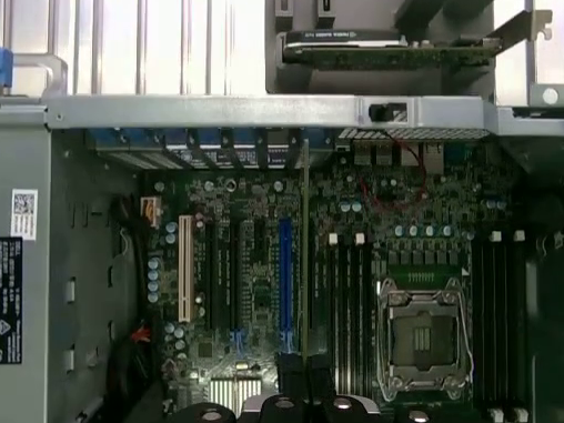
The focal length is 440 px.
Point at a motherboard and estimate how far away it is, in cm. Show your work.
Position in the image: (341, 258)
Opposite edges: (148, 280), (473, 271)
Size in pixels = √((473 - 148)² + (280 - 271)²) = 325 px
Physical size ≈ 27.5 cm
Distance from the camera = focal length × physical size / size in pixels = 440 × 27.5 / 325 = 37.2 cm
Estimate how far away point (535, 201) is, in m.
0.358
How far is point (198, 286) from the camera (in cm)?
36.7
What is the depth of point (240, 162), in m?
0.333
